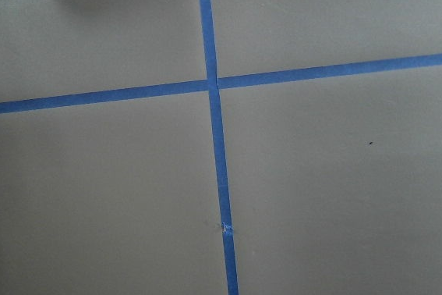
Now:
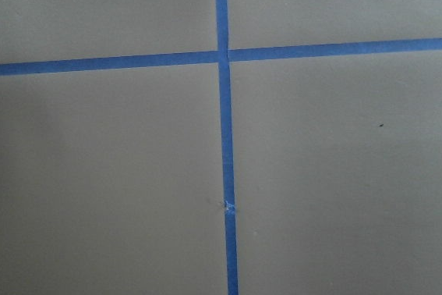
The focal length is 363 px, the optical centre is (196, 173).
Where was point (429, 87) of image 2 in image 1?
[416, 103]
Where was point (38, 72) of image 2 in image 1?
[38, 108]
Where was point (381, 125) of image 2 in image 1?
[370, 142]
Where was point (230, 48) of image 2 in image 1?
[219, 76]
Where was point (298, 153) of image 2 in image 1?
[290, 173]
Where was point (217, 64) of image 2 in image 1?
[207, 92]
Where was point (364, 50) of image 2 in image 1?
[349, 71]
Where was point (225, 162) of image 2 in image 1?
[220, 185]
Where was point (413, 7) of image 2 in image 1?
[395, 27]
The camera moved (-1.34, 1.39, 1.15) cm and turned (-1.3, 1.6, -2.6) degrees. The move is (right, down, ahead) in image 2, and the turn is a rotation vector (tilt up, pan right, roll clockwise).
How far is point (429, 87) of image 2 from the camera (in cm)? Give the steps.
In image 1: (416, 103)
Lens distortion: small
Without the rotation = (416, 103) rotated by (1.3, -1.6, 2.6) degrees = (406, 105)
Disparity in x = 406 − 429 = -23 px
Pixels from centre = 406 − 196 = 210 px
Depth = (focal length × move right − pixels from centre × move ahead) / disparity = (363 × (-1.34) − 210 × 1.15) / (-23) = (-486.42 − 241.5) / (-23) = -727.92 / (-23) = 31.6 cm
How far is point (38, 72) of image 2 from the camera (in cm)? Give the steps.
In image 1: (38, 108)
Lens distortion: small
Without the rotation = (38, 108) rotated by (1.3, -1.6, 2.6) degrees = (28, 91)
Disparity in y = 91 − 72 = 19 px
Pixels from centre = 91 − 173 = -82 px
Depth = (focal length × move down − pixels from centre × move ahead) / disparity = (363 × 1.39 − (-82) × 1.15) / 19 = (504.57 − (-94.3)) / 19 = 598.87 / 19 = 31.5 cm
